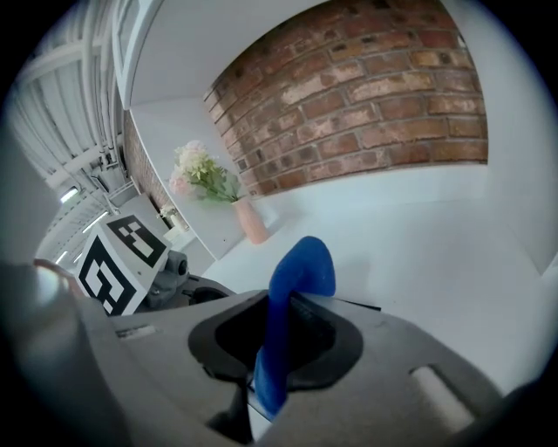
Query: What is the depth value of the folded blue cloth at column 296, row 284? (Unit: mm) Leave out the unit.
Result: 101
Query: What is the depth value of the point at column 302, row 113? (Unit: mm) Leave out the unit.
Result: 300
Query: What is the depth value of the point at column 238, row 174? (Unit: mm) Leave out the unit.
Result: 435
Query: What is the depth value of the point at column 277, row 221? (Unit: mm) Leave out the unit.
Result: 428
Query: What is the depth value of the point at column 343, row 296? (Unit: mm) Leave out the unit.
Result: 151
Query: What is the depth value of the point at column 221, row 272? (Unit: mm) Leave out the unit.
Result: 307
